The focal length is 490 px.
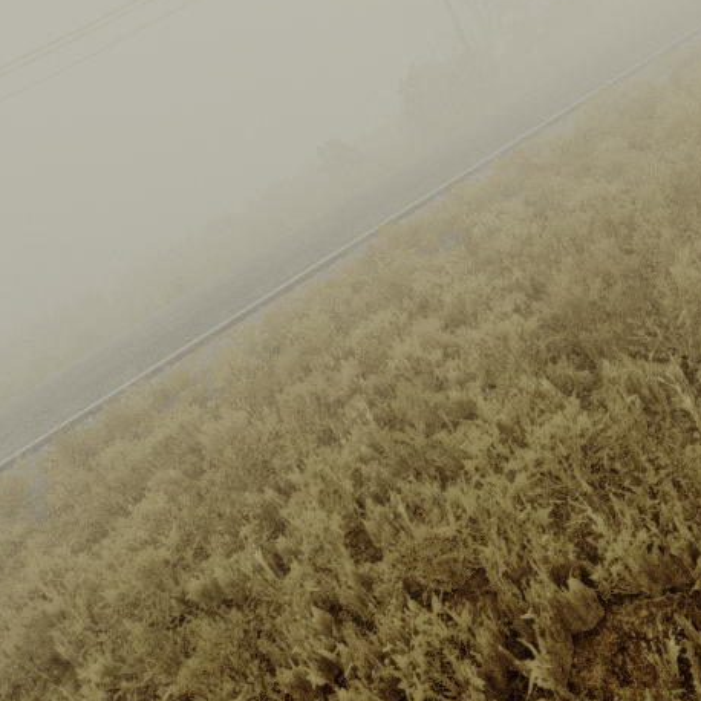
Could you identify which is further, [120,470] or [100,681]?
[120,470]

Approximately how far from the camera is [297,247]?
45.8 feet

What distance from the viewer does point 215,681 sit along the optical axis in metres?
3.01

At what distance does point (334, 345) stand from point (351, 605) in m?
3.70

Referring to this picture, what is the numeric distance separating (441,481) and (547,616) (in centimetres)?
159

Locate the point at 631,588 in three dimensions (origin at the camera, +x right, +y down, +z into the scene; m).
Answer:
(1.44, 1.20, 2.57)

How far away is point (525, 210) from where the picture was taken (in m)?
7.37

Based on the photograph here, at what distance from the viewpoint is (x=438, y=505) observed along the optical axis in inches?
150

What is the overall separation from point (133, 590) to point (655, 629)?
11.7ft

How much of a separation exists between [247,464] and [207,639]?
6.10ft

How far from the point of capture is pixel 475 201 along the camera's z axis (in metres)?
8.60

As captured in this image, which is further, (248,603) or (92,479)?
(92,479)

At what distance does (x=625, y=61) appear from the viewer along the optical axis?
13.1 metres

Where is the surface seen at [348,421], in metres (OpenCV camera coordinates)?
(-0.01, 0.66, 4.89)

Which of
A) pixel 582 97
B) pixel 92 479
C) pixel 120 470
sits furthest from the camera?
pixel 582 97

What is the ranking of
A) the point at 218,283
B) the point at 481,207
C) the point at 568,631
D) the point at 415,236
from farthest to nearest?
the point at 218,283 → the point at 415,236 → the point at 481,207 → the point at 568,631

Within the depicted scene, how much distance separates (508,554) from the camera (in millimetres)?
2984

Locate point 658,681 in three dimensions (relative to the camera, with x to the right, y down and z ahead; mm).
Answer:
(1381, 1458, 2278)

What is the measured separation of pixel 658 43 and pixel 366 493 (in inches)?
640

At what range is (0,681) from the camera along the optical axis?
4721 millimetres

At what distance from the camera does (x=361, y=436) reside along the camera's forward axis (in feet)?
14.8

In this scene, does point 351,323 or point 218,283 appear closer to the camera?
point 351,323
